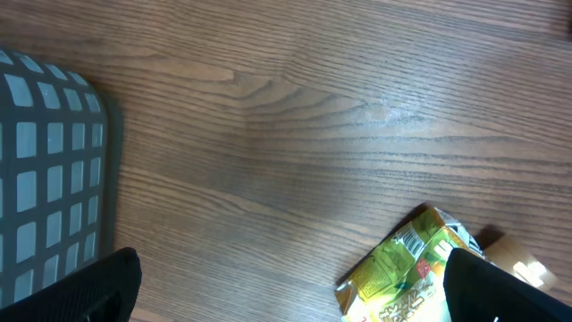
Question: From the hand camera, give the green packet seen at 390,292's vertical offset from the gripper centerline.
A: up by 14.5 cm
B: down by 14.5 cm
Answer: B: down by 14.5 cm

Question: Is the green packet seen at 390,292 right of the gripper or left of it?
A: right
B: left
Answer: A: right

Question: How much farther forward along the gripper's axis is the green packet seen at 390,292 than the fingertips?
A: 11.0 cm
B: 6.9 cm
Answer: A: 11.0 cm

